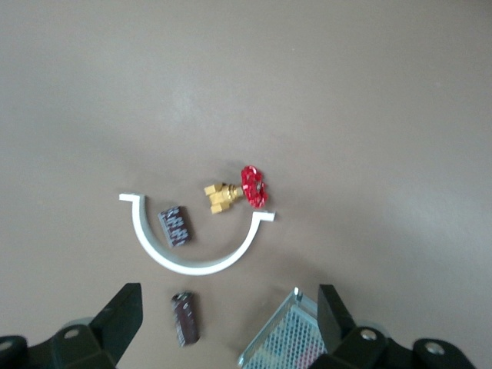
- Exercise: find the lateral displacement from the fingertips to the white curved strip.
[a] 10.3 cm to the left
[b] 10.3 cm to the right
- a
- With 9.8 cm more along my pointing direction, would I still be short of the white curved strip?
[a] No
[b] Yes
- b
